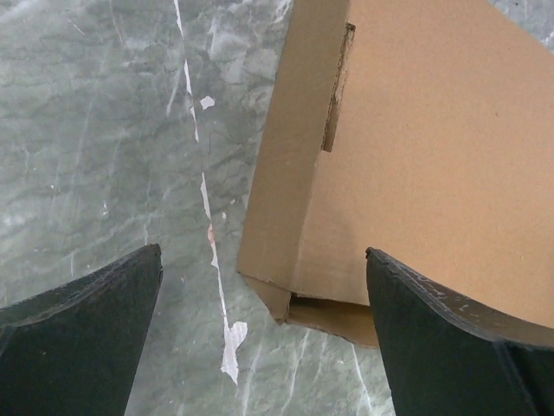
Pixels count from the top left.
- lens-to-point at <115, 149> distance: 177mm
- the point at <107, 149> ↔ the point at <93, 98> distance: 24mm
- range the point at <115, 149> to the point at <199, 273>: 74mm
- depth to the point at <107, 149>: 176mm
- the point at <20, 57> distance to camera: 160mm
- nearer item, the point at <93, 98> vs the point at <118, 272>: the point at <118, 272>
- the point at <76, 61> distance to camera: 170mm
